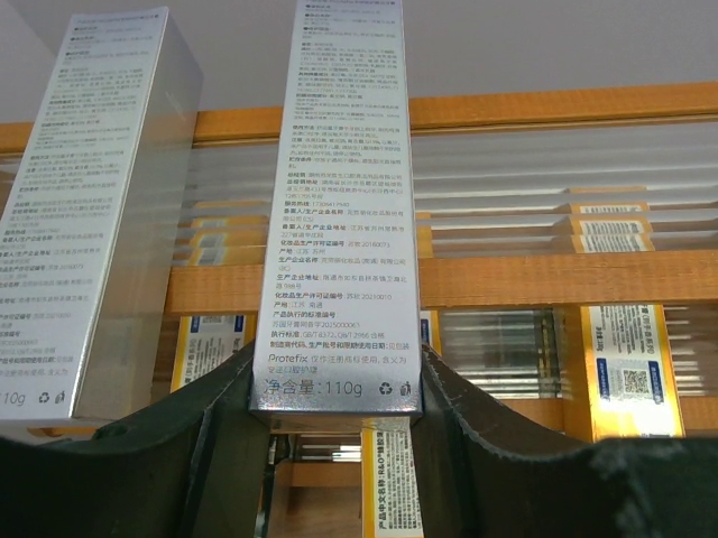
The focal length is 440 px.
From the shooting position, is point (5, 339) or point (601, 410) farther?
point (601, 410)

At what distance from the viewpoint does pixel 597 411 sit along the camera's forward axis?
233 millimetres

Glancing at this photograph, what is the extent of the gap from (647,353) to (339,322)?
8.15 inches

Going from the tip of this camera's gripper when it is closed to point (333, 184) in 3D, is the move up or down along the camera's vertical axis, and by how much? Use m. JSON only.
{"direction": "up", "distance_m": 0.052}

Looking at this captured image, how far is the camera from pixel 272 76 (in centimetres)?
35.3

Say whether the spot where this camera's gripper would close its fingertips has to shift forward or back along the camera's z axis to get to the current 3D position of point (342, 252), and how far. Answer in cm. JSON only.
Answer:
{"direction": "back", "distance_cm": 2.2}

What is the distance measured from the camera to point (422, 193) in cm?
20.1

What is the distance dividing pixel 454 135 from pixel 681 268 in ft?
0.35

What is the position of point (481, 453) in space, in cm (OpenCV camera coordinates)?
(1.6, 2.4, 5.9)

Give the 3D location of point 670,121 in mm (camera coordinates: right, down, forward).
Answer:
(134, -67, 191)

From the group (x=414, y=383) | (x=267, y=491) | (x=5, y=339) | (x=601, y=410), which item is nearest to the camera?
(x=414, y=383)

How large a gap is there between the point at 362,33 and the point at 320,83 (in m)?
0.03

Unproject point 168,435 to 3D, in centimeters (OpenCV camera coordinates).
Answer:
(-3.1, 2.6, 6.8)

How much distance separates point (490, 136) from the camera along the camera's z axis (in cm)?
19.9

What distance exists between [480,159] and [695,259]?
0.305 feet

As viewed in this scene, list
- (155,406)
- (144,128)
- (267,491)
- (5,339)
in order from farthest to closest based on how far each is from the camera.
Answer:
(267,491) → (144,128) → (5,339) → (155,406)

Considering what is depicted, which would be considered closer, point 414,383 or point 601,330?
point 414,383

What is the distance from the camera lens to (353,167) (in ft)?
0.46

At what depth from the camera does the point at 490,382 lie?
0.29 metres

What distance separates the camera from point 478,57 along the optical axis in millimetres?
321

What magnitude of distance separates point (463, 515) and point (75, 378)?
11.8 cm

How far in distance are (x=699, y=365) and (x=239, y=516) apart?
0.31 meters

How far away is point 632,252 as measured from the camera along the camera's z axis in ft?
0.54

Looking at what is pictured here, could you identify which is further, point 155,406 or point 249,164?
point 249,164

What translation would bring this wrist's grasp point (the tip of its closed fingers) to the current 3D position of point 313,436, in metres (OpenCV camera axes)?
(-0.042, 0.133, 0.270)

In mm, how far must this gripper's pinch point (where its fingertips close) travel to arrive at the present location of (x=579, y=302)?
90

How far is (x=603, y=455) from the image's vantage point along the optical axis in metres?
0.03
